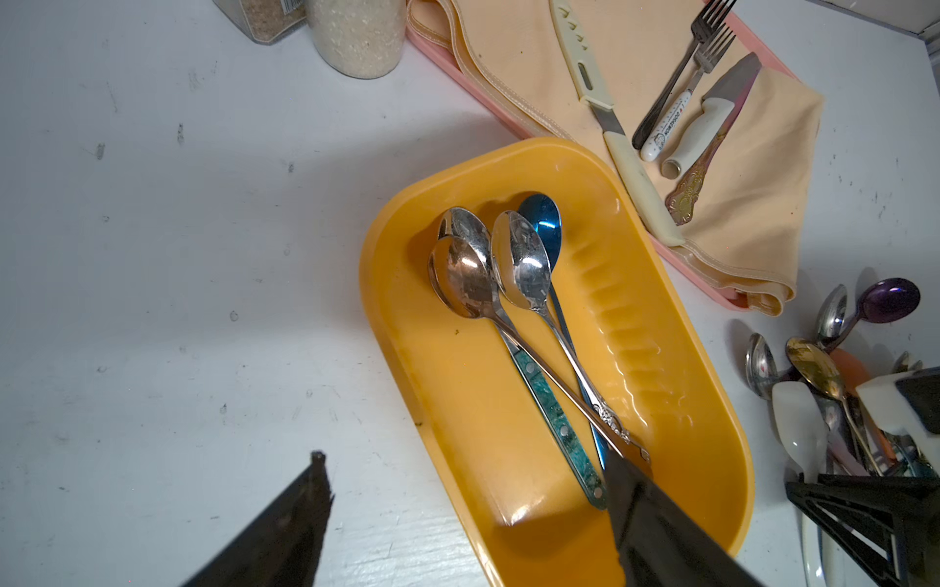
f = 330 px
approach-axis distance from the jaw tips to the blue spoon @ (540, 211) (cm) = 15.1
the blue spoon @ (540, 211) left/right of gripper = right
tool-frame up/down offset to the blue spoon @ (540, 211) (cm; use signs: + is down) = -3.2
